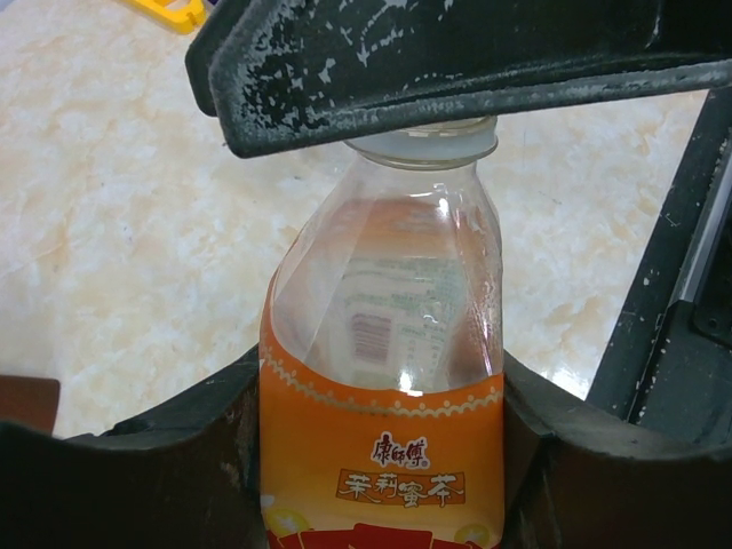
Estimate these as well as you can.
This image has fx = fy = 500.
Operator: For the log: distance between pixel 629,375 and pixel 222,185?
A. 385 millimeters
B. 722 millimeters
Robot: A
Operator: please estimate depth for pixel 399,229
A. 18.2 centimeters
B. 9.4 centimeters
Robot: B
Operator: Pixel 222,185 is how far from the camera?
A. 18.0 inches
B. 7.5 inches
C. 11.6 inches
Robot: A
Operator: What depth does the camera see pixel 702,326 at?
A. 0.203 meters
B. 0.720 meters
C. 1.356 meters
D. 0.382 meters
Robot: D
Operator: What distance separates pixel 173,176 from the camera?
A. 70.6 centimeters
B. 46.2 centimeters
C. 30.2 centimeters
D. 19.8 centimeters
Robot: B
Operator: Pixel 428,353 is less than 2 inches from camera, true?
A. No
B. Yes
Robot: A
